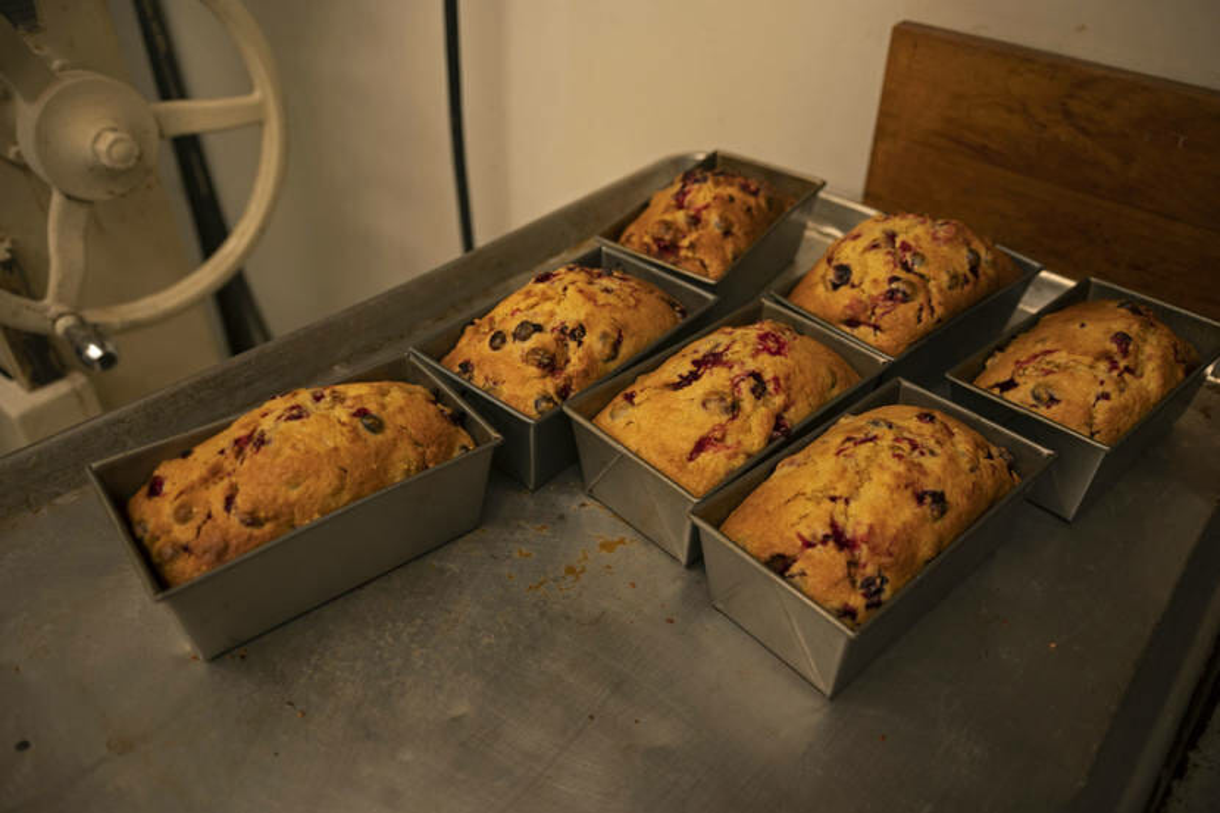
Operator: the depth at the baked loaf at (287, 469)?
Robot: 23.1 inches
Operator: Given the surface at (875, 597) and the surface at (518, 324), return the one closer to the camera.
Robot: the surface at (875, 597)
Operator: What distance separates the metal loaf pan at (315, 543) from the camera?
Robot: 22.8 inches
Operator: Depth reading at the surface at (257, 625)?
Robot: 23.4 inches
Operator: Estimate the distance that separates the metal loaf pan at (315, 543) and the baked loaf at (287, 469).
Robot: 1.6 inches
Operator: Kindly provide the distance between the surface at (257, 625) and the surface at (518, 324).
Robot: 9.0 inches
Operator: Where along the depth axis is the surface at (1106, 690), counting from the camera?
Robot: 23.4 inches
